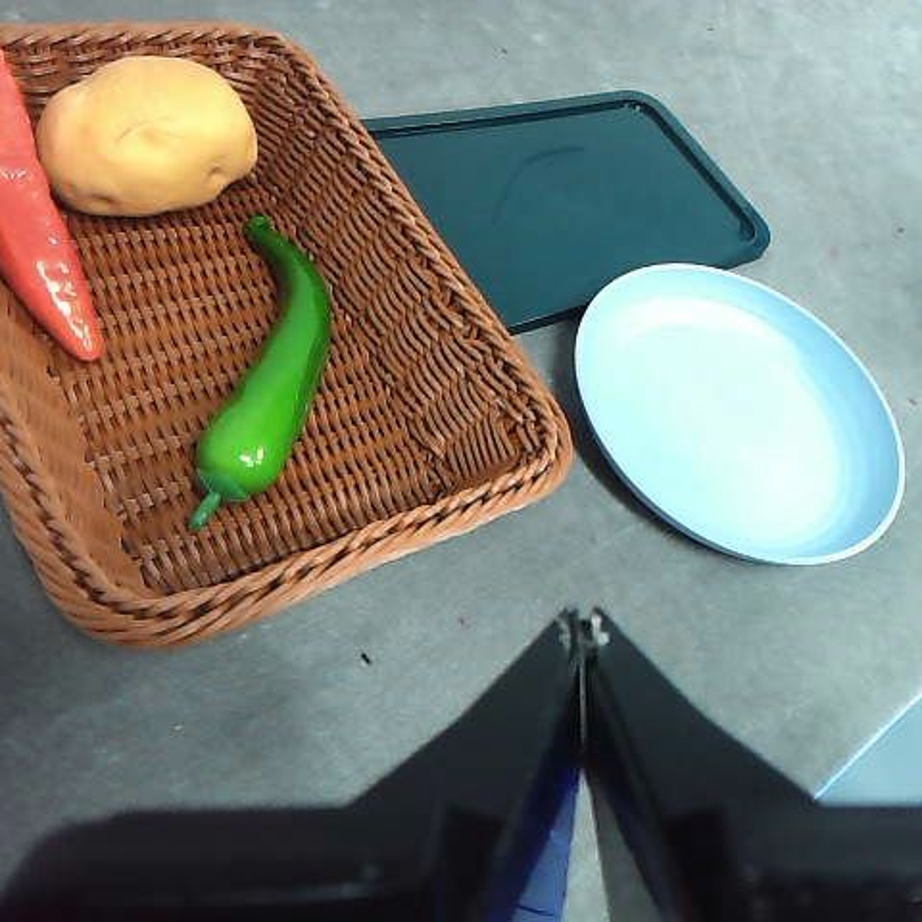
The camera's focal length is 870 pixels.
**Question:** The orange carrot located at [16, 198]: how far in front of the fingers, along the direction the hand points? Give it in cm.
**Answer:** 23.7 centimeters

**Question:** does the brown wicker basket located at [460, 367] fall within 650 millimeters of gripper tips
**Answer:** yes

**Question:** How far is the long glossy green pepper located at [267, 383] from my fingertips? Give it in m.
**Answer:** 0.258 meters

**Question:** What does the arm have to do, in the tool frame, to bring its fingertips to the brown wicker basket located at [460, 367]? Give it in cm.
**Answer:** left: 5.5 centimeters; down: 2.5 centimeters; forward: 26.3 centimeters

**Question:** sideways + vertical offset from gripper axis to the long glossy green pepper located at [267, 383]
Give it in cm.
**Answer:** left: 12.6 centimeters; down: 2.1 centimeters

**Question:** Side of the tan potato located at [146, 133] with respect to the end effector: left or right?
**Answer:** left

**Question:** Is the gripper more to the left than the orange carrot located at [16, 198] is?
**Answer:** no

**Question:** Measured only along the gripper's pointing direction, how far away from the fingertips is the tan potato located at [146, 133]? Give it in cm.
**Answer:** 27.9 centimeters

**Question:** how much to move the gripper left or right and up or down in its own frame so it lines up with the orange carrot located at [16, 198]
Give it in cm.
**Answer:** left: 21.9 centimeters; up: 4.9 centimeters

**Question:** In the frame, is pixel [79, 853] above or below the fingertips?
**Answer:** below

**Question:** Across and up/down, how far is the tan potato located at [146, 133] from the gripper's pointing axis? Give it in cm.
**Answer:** left: 18.4 centimeters; up: 7.2 centimeters

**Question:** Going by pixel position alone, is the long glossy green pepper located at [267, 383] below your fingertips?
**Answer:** no

